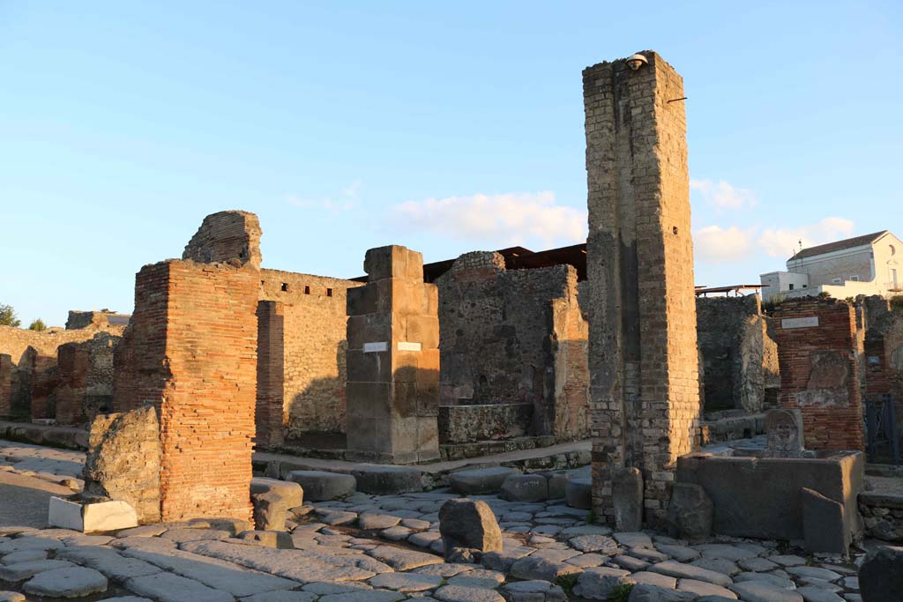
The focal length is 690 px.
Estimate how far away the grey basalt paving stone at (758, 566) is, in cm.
587.9
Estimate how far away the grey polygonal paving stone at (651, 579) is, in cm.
521.3
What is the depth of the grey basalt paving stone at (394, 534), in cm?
691.0
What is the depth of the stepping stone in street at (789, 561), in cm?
606.6
